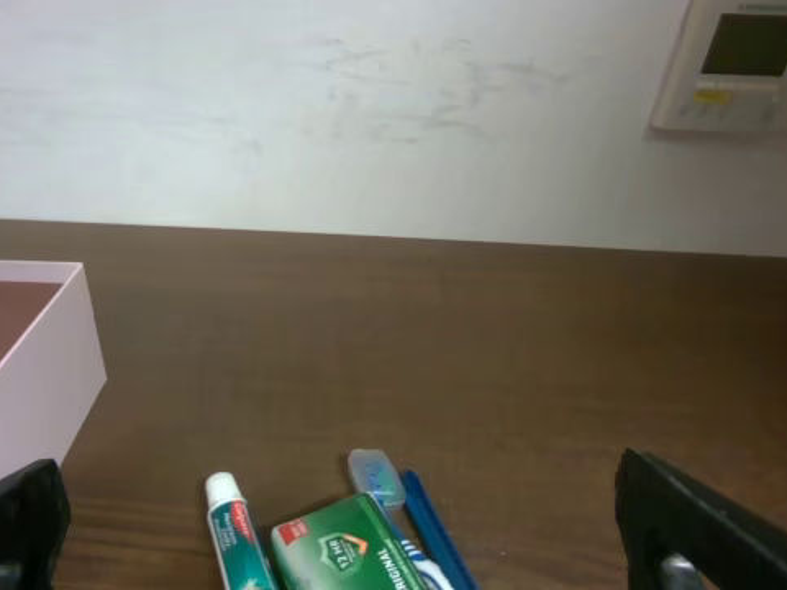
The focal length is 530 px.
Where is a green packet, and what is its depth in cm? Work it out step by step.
Position in the image: (338, 549)
Opposite edges: (272, 541), (399, 541)
Span in the image = 399 - 272 = 127 px
Actual span ≈ 5.9 cm
Distance from the camera = focal length × actual span / span in the image = 530 × 5.9 / 127 = 24.6 cm
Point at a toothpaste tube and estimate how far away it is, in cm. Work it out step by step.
Position in the image: (240, 556)
Opposite edges: (213, 542), (252, 529)
Span in the image = √((252 - 213)² + (542 - 529)²) = 41 px
Actual span ≈ 1.9 cm
Distance from the camera = focal length × actual span / span in the image = 530 × 1.9 / 41 = 24.6 cm
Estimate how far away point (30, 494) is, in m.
0.083
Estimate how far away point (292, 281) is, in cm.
53.0
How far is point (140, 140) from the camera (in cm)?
58.3
